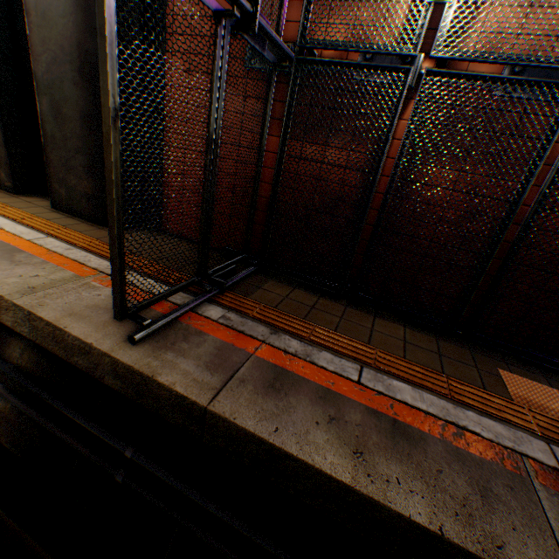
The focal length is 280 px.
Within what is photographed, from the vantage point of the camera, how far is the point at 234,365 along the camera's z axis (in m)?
2.18

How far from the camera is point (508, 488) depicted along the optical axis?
5.51 ft

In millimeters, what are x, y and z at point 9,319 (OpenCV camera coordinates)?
(-2433, 358, 2516)

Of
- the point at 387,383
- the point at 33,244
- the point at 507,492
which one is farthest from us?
the point at 33,244

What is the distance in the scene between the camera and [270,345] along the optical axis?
249 centimetres

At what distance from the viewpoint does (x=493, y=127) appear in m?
2.46

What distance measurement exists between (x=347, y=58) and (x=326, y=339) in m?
2.93

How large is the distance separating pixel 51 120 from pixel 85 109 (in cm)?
78

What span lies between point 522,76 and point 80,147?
520 cm

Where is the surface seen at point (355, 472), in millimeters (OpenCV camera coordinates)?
(435, 1101, 1591)

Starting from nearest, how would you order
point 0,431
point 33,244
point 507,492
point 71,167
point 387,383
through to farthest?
point 507,492 < point 387,383 < point 0,431 < point 33,244 < point 71,167

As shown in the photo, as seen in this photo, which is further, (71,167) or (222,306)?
(71,167)

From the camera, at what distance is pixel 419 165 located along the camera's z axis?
9.80 feet

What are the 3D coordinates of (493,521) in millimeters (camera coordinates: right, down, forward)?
(1147, 1292, 1495)

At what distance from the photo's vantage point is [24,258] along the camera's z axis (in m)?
3.05

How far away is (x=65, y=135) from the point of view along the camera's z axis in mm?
4078

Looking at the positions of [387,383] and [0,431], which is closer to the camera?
[387,383]

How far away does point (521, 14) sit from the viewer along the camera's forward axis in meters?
2.20

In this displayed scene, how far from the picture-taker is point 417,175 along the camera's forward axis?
303 centimetres

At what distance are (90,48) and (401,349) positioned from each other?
5094mm

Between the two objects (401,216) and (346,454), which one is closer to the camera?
(346,454)

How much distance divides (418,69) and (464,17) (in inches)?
21.3

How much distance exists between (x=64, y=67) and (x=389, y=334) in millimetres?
5329
